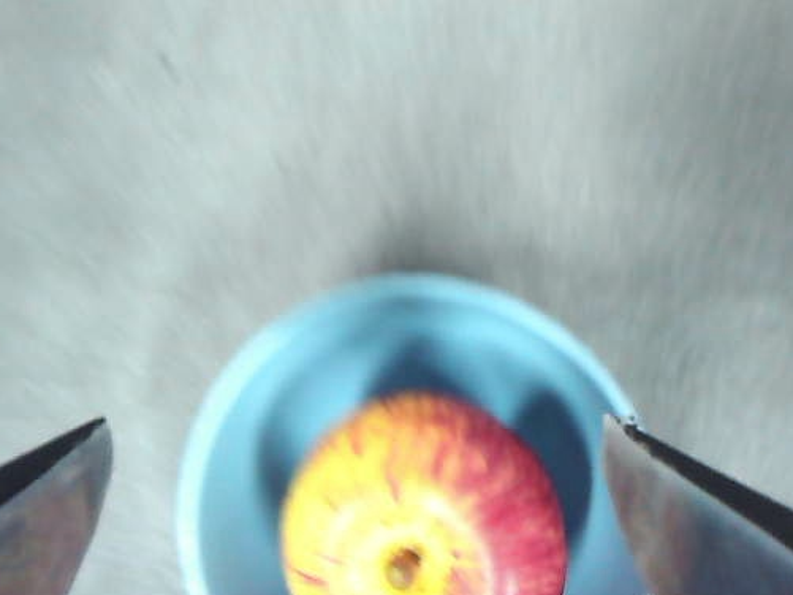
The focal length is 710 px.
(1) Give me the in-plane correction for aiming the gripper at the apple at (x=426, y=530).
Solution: 14 mm to the right and 39 mm down in the gripper frame.
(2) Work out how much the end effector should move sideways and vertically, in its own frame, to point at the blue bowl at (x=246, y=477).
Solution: In gripper coordinates, pointing the fingers straight at the blue bowl at (x=246, y=477) calls for a shift of 35 mm to the left and 51 mm down.
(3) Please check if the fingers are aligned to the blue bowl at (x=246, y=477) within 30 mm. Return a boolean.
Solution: False
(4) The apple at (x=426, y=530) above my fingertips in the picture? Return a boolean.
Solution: False.
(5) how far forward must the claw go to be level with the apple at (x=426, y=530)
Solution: 22 mm.
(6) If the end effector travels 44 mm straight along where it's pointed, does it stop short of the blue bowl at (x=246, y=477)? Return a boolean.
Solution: True
